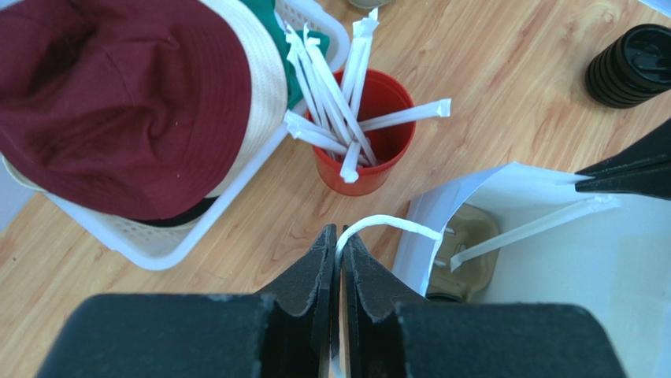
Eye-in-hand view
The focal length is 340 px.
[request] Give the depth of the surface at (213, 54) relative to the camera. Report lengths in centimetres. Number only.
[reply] 31.6
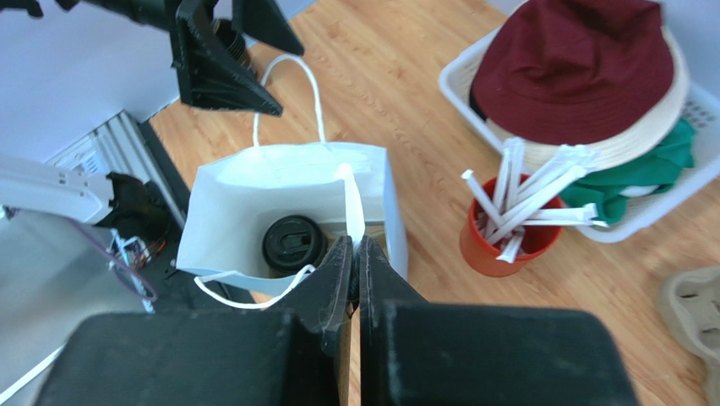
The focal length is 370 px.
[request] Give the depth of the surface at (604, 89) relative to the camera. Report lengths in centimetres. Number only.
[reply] 41.5
